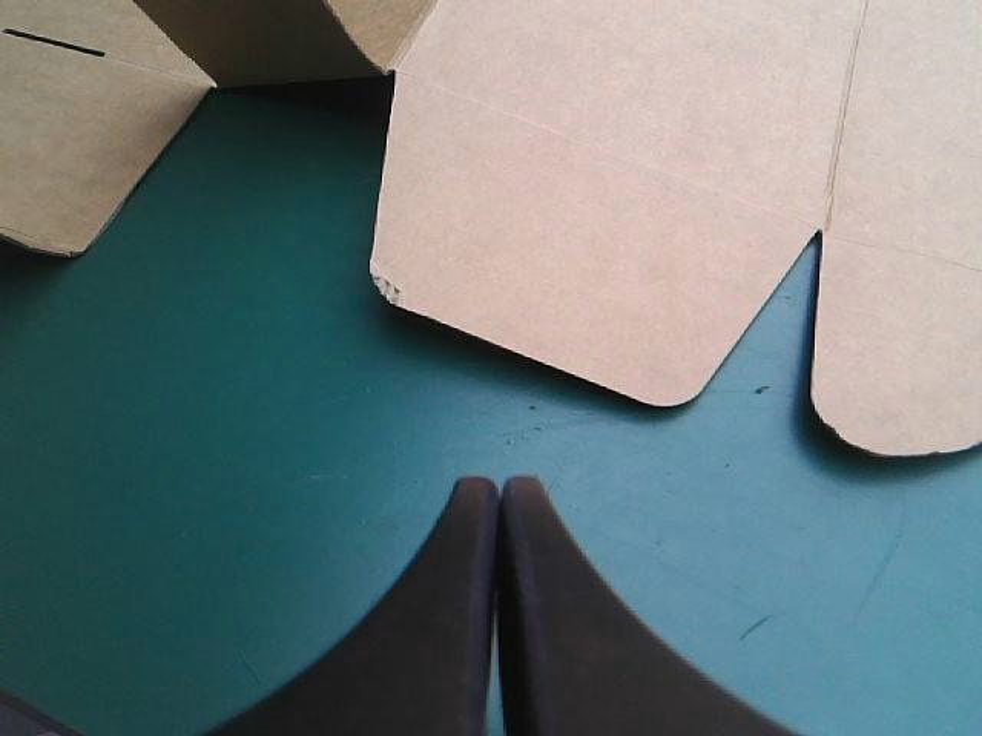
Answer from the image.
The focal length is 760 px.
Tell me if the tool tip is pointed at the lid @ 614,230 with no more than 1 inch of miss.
no
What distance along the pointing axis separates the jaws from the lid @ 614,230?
18.9 centimetres
